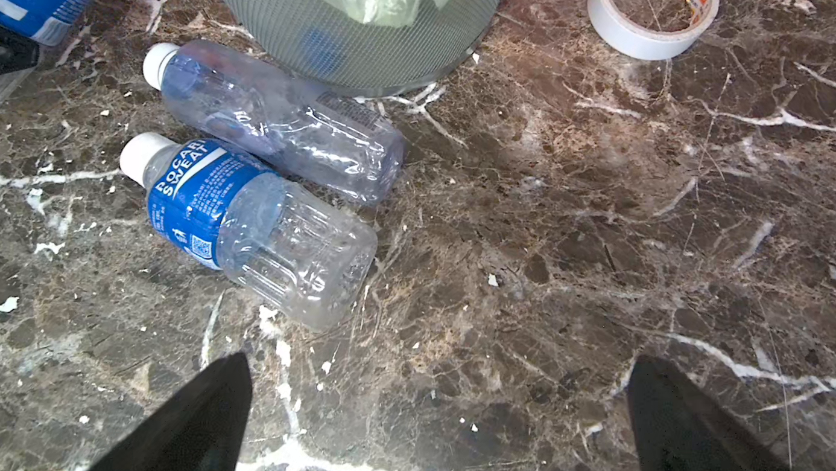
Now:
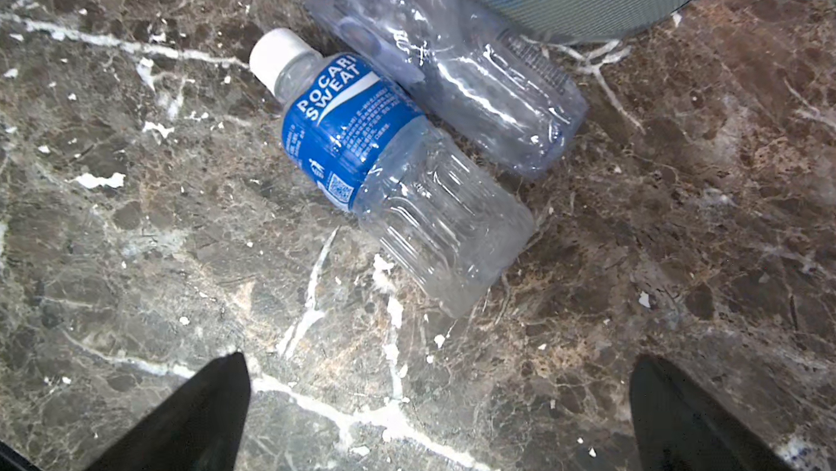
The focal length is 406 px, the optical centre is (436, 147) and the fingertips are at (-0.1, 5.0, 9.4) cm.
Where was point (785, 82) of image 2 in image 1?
[564, 85]
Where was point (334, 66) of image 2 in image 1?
[185, 150]
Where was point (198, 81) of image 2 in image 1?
[85, 197]
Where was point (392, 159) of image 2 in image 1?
[240, 211]
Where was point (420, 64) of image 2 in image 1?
[267, 136]
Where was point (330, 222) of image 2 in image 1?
[216, 288]
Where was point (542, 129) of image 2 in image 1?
[369, 162]
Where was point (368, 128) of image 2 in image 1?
[215, 191]
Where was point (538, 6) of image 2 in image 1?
[355, 71]
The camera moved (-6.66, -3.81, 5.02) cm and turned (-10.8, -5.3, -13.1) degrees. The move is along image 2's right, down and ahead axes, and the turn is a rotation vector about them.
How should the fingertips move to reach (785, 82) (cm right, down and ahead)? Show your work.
In image 1: (564, 85)
Lens distortion: small
Without the rotation = (564, 85) rotated by (10.8, 5.3, 13.1) degrees = (634, 39)
Disparity in x = 634 - 785 = -151 px
Pixels from centre = 634 - 436 = 198 px
Depth = (focal length · move right - pixels from centre · move ahead) / disparity = (406 · (-6.66) - 198 · 5.02) / (-151) = (-2703.96 - 993.96) / (-151) = -3697.92 / (-151) = 24.5 cm
Right of the camera ≈ 21.2 cm
Down from the camera ≈ -3.7 cm
From the fingertips = (right, down, depth) - fingertips = (21.2, -3.7, 24.5) - (-0.1, 5.0, 9.4) = (21.3, -8.7, 15.1) cm
Between the fingers? no
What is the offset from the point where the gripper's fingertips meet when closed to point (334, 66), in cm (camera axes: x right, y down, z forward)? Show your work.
In image 1: (185, 150)
Lens distortion: small
Without the rotation = (185, 150) rotated by (10.8, 5.3, 13.1) degrees = (242, 23)
Disparity in x = 242 - 334 = -92 px
Pixels from centre = 242 - 436 = -194 px
Depth = (focal length · move right - pixels from centre · move ahead) / disparity = (406 · (-6.66) - (-194) · 5.02) / (-92) = (-2703.96 - (-973.88)) / (-92) = -1730.08 / (-92) = 18.8 cm
Right of the camera ≈ -4.7 cm
Down from the camera ≈ -3.5 cm
From the fingertips = (right, down, depth) - fingertips = (-4.7, -3.5, 18.8) - (-0.1, 5.0, 9.4) = (-4.6, -8.5, 9.4) cm
Between the fingers? no
